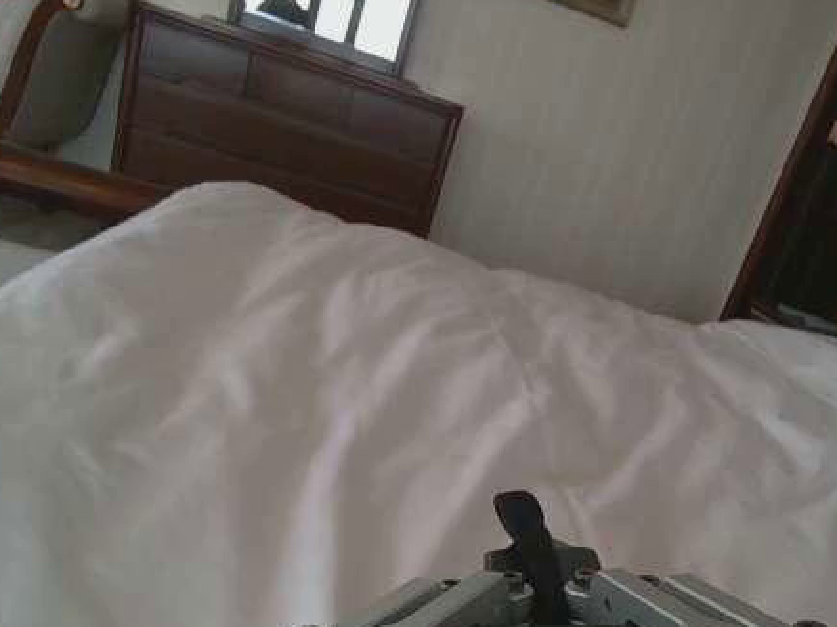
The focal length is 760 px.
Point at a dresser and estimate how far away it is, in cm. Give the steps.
Position in the image: (226, 102)
Edges: (123, 87), (445, 163)
Apparent size = √((445 − 123)² + (163 − 87)²) = 331 px
Actual size ≈ 113.7 cm
Distance from the camera = focal length × actual size ÷ apparent size = 760 × 113.7 ÷ 331 = 261.1 cm
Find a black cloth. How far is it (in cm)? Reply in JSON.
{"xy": [281, 6], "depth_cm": 295.2}
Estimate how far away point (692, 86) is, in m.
3.35
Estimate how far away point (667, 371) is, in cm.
108.1
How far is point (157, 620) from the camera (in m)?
0.35
